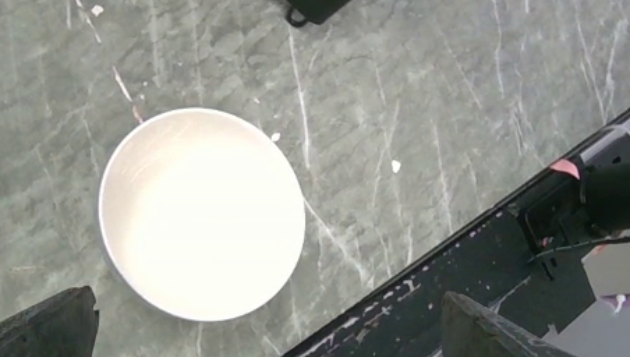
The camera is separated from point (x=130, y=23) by 39.6 centimeters.
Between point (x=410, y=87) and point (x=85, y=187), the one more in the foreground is point (x=85, y=187).
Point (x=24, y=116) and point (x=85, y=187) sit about 5.3 centimeters from each other.
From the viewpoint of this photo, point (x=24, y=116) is 34.9 centimeters away.
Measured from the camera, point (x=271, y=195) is 35.8 centimeters away.
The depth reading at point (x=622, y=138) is 64.1 centimeters.
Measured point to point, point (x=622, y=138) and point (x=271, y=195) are 44.9 centimeters apart.
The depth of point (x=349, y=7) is 49.4 centimeters.
